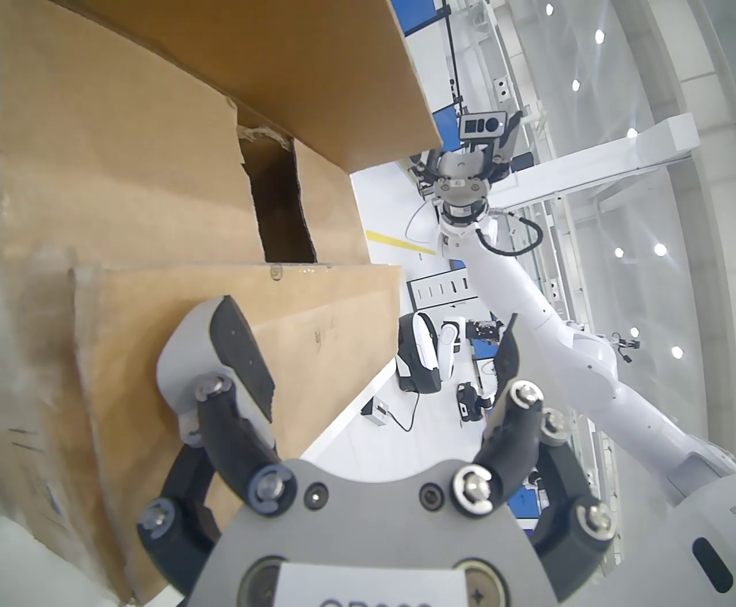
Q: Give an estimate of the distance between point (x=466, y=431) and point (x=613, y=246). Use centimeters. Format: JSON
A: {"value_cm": 541.2}
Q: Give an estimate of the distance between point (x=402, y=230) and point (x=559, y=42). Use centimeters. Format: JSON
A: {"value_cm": 505.0}
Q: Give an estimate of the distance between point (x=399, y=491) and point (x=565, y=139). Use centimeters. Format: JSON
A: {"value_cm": 732.6}
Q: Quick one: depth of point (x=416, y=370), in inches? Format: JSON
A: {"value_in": 89.1}
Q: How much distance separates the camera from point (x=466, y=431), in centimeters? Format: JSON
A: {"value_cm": 442.3}
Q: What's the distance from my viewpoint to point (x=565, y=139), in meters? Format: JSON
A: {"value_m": 5.302}
